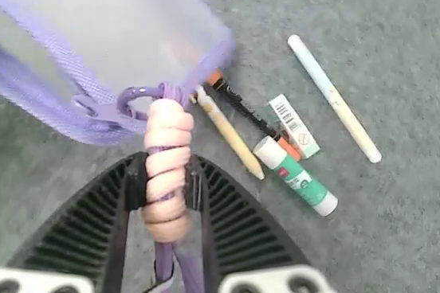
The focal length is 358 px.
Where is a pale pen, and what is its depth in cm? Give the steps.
Position in the image: (332, 100)
Endpoints: (290, 35), (378, 162)
Apparent span = √((378 - 290)² + (162 - 35)²) = 155 px
True span ≈ 14.3 cm
Distance from the camera = focal length · true span / apparent span = 358 · 14.3 / 155 = 33.0 cm
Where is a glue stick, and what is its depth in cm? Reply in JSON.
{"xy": [297, 179], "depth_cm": 30.0}
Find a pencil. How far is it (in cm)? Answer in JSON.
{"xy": [230, 132], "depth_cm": 30.6}
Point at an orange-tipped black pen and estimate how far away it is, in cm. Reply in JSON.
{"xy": [245, 109], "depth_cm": 31.8}
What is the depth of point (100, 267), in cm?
7.9
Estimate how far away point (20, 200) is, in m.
0.264
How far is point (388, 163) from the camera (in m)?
0.345
